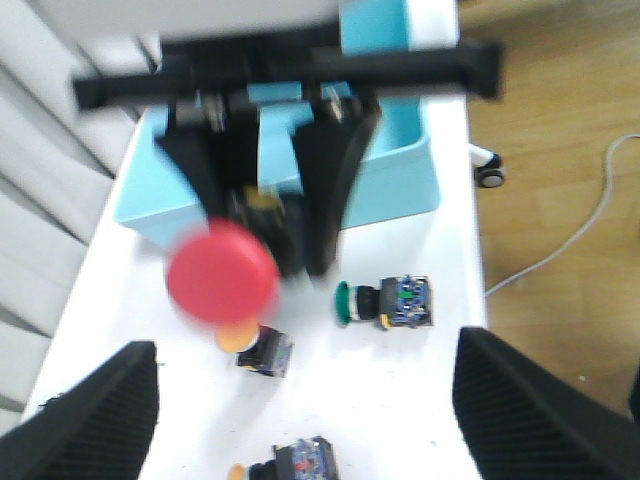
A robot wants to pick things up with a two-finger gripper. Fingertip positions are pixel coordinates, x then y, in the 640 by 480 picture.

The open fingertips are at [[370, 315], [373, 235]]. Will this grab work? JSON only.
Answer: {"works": false, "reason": "misses"}

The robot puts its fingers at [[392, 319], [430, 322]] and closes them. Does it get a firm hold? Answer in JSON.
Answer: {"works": false, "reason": "too_narrow"}

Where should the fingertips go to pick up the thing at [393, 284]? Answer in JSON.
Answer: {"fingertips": [[375, 313], [449, 303]]}

